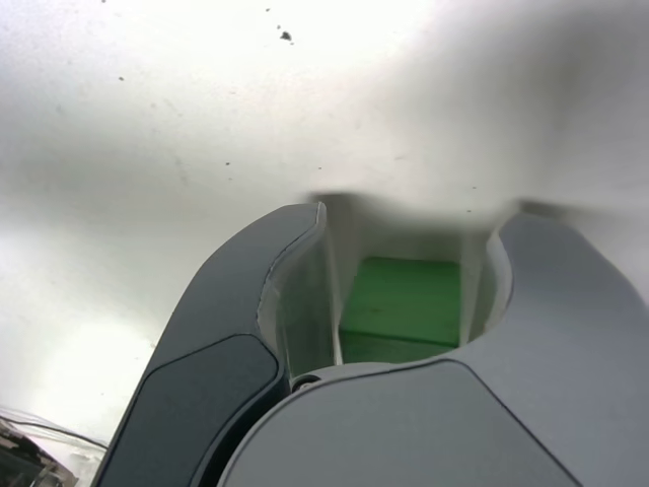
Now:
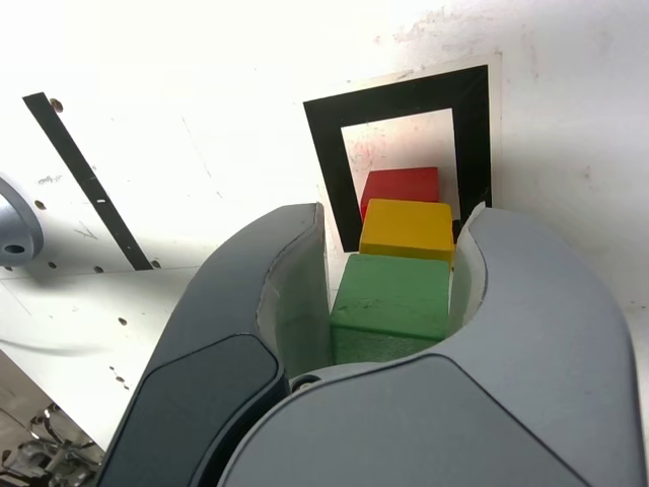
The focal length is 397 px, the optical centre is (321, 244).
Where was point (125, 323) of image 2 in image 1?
out of view
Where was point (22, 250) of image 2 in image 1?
out of view
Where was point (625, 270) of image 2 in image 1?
out of view
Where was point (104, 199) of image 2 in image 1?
out of view
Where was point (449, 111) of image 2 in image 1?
out of view
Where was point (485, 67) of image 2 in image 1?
out of view
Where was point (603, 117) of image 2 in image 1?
out of view
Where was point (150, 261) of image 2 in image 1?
out of view
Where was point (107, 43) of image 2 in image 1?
out of view
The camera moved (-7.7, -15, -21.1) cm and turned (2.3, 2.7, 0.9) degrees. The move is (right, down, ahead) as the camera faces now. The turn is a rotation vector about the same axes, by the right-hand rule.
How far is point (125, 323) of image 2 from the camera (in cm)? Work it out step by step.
In image 1: out of view, so can't triangulate
Estimated depth ≈ 39.4 cm
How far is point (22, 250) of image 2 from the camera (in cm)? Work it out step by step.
In image 1: out of view, so can't triangulate
Estimated depth ≈ 34.0 cm
